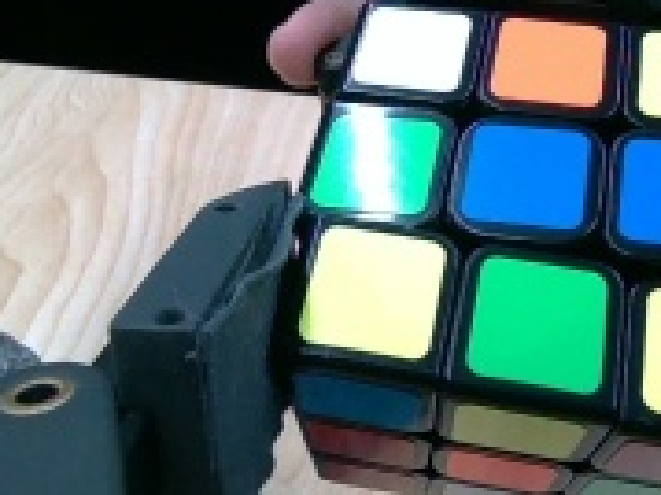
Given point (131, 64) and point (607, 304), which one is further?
point (131, 64)

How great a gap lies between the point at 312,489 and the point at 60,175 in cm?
22.4

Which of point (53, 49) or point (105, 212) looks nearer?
point (105, 212)

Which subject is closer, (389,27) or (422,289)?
(422,289)

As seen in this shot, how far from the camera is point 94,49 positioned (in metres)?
1.186

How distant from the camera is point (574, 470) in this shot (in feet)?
0.309

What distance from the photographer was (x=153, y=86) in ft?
1.641

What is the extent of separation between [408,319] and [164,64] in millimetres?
1152

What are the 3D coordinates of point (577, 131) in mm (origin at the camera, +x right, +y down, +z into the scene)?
(32, -15, 100)

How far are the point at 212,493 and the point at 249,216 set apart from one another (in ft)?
0.103

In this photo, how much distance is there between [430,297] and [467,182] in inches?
0.64

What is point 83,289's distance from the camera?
1.091 ft

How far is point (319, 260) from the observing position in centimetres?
9.6

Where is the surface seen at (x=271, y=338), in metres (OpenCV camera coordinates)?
(-0.006, 0.010, 0.091)

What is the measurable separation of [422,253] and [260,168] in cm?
33.5

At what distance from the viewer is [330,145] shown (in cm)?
10.4

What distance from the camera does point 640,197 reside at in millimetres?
94

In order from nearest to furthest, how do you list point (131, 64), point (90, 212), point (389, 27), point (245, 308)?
point (245, 308) < point (389, 27) < point (90, 212) < point (131, 64)

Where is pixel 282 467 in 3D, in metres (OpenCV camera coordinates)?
(-0.014, 0.070, 0.262)

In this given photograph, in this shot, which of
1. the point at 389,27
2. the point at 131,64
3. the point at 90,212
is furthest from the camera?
the point at 131,64

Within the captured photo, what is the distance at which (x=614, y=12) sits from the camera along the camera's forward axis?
0.589ft

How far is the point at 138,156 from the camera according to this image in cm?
42.6
